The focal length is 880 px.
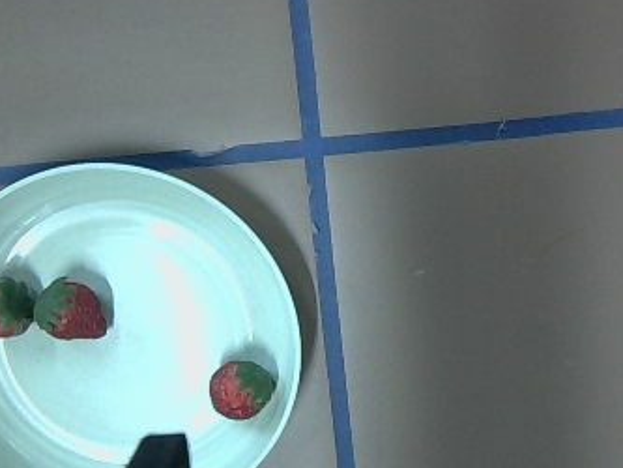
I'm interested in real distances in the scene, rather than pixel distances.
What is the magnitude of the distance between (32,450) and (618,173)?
1.156 ft

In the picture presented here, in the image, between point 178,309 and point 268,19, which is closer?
point 268,19

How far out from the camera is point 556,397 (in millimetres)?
479

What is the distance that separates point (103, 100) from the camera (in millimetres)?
463

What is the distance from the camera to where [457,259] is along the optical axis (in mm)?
466

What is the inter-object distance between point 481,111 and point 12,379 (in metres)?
0.293

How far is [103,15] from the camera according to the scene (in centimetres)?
45.4

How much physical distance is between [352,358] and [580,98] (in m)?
0.186

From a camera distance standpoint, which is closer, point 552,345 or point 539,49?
point 539,49

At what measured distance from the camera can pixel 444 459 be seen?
49.3 cm

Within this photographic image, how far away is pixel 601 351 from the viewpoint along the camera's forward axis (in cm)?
47.1

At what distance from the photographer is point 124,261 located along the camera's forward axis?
0.477m

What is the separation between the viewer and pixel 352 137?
45.7 centimetres

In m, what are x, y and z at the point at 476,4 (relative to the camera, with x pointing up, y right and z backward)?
(0.116, 0.083, -0.437)

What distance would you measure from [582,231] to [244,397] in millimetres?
199

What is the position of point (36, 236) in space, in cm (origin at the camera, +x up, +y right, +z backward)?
(-0.2, -14.4, -47.5)

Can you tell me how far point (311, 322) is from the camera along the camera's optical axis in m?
0.482

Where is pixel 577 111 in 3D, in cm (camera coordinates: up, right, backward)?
(6.4, 13.7, -44.4)

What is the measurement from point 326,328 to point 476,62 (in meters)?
0.163

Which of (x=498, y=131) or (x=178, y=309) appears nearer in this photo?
(x=498, y=131)

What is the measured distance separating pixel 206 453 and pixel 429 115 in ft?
0.729
